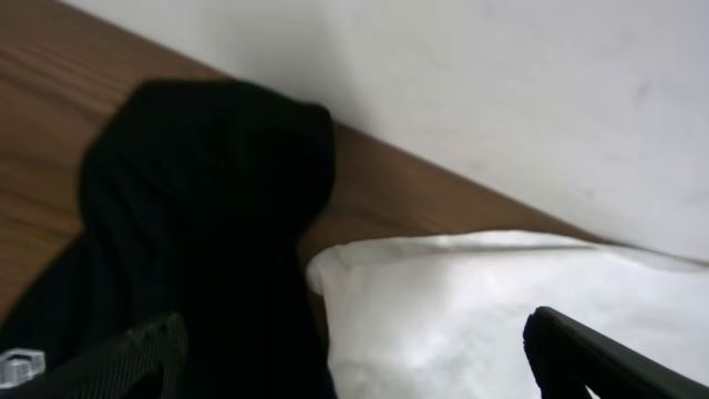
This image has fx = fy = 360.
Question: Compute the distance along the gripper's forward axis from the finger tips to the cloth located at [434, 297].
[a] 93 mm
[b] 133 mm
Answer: b

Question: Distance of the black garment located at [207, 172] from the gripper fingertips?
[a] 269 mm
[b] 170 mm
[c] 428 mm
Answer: b

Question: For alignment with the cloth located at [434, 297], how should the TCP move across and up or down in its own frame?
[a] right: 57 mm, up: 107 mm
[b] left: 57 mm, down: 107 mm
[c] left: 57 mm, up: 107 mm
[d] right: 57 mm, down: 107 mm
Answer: d

